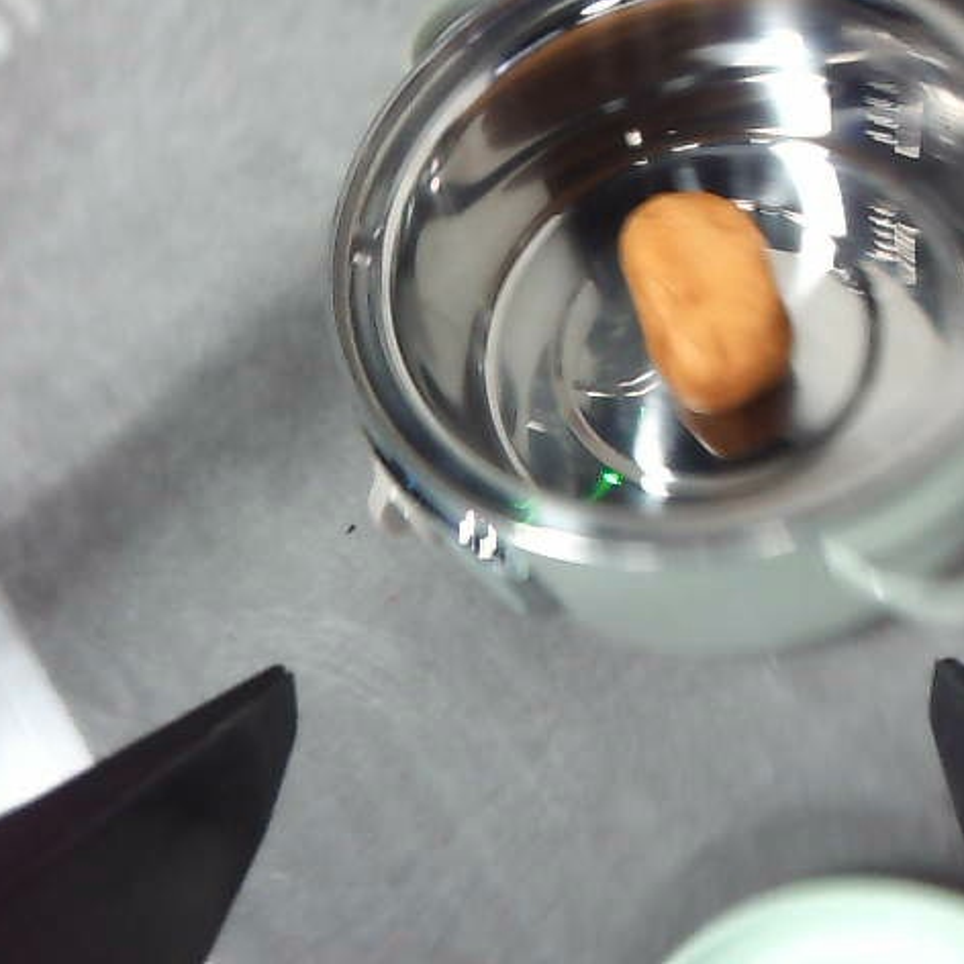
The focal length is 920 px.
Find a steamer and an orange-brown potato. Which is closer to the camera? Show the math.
Steamer: at (760, 576), depth ≈ 25.7 cm
Orange-brown potato: at (703, 299), depth ≈ 31.8 cm
Comparison: 25.7 < 31.8
Closer to the camera: steamer
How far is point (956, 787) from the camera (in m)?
0.108
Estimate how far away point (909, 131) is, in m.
0.320
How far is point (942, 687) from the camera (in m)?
0.118
